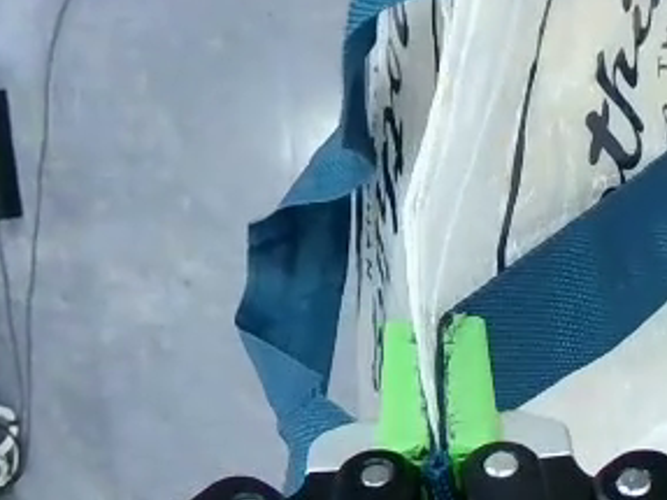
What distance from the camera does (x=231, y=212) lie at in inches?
61.46

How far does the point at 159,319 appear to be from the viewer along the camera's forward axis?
1.698 m

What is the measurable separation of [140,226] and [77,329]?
0.321 m

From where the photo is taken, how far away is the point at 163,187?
1.629 m

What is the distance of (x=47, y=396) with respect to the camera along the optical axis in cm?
192.3

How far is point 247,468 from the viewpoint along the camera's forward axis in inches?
65.65

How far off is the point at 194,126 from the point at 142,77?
6.27 inches

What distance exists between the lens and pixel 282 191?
4.914ft

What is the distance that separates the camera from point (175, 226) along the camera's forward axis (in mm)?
1633

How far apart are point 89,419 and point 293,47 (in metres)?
0.986

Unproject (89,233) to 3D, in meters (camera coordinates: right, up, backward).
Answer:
(-0.522, 0.027, -1.754)

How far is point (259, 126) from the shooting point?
1498 millimetres

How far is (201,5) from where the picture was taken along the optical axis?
1521mm

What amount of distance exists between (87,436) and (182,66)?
886 millimetres

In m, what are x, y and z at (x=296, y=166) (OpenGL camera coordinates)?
(-0.067, 0.145, -1.475)

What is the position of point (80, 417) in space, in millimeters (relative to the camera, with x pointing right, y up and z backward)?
(-590, -391, -1880)
